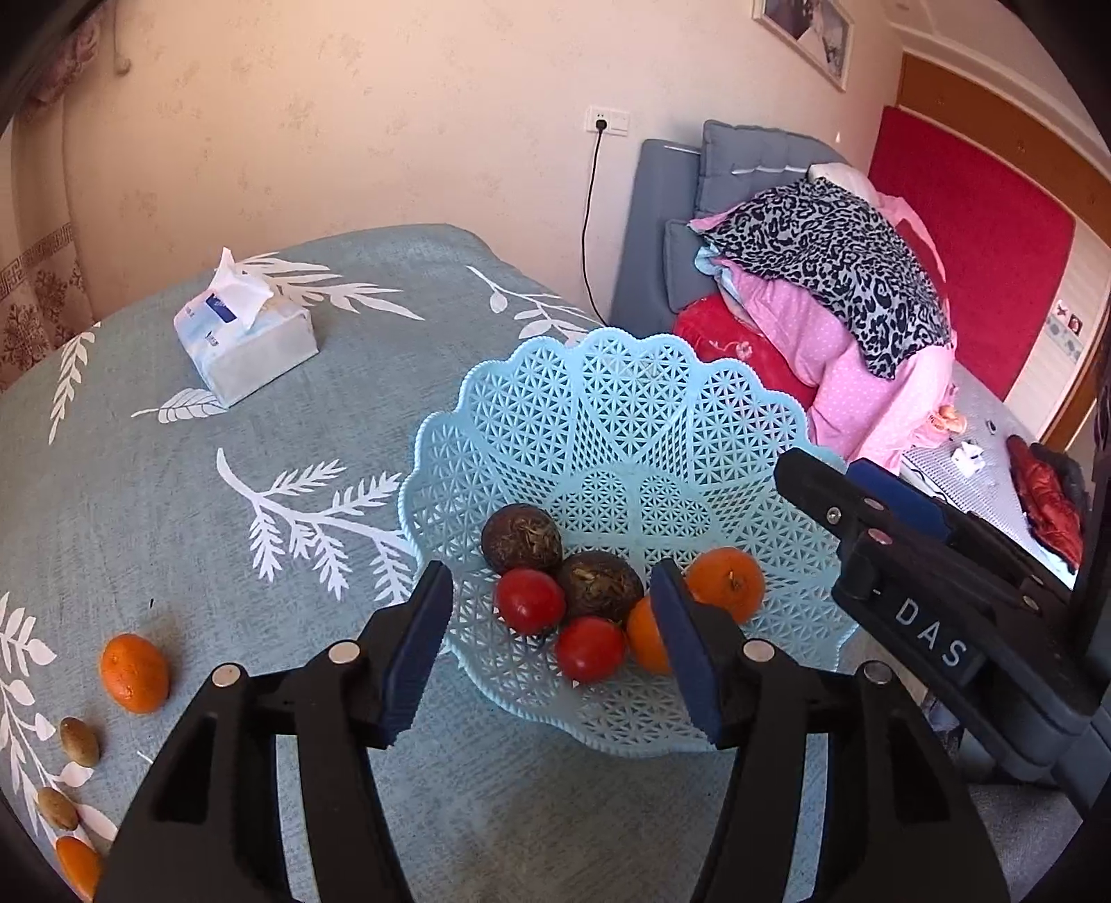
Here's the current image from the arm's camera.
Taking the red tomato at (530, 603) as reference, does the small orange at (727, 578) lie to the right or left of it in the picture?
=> right
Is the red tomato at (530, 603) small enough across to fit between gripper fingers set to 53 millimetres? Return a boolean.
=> true
